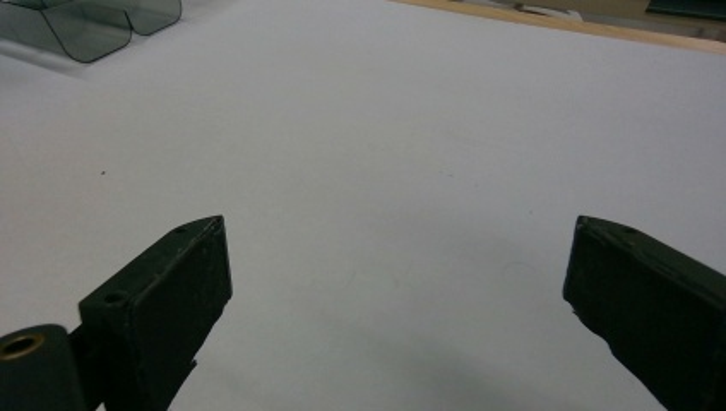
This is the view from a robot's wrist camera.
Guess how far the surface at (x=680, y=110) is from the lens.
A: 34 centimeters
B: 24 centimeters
B
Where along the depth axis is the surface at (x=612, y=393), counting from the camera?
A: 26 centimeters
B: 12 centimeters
B
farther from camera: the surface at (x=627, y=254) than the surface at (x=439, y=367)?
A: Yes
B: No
B
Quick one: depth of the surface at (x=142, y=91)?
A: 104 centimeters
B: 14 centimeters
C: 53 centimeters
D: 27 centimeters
D
